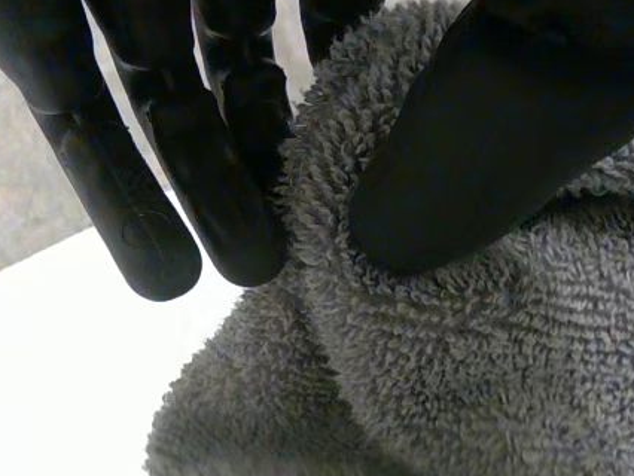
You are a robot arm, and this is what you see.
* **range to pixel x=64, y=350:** 46.9 centimetres
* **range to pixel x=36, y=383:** 43.9 centimetres
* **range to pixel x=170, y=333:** 46.1 centimetres
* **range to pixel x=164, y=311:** 48.5 centimetres
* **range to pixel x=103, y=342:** 46.8 centimetres
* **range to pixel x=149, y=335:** 46.4 centimetres
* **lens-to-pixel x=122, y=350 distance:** 45.7 centimetres
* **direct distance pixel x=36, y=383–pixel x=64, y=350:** 3.7 centimetres
